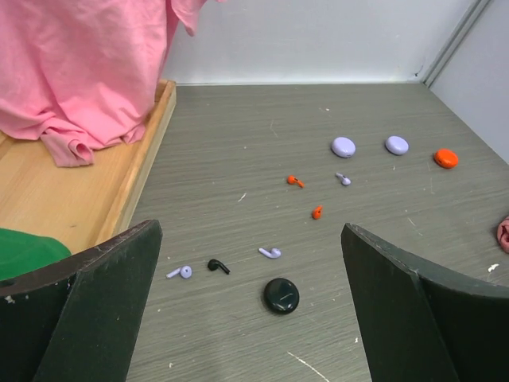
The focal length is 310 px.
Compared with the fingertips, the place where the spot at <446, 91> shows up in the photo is higher.
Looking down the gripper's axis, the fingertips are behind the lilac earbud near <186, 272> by 10.1 cm.
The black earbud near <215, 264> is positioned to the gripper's left.
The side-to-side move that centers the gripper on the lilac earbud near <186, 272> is 9.0 cm to the left.
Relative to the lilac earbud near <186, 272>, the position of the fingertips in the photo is higher.
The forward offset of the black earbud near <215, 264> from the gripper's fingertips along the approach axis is 11.5 cm.
